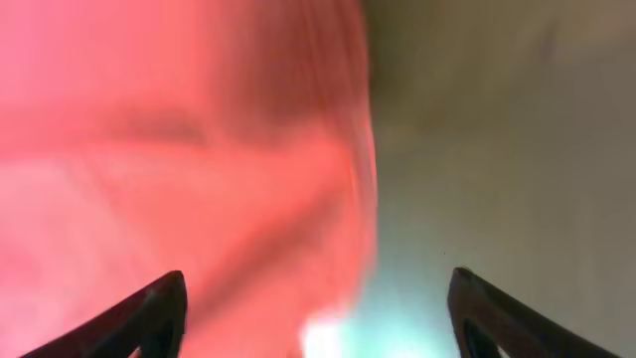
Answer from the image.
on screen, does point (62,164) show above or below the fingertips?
above
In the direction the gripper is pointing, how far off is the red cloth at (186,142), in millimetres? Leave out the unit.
115
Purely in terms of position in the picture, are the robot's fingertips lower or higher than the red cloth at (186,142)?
lower
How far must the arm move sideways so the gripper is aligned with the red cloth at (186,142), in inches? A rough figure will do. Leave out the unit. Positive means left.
3
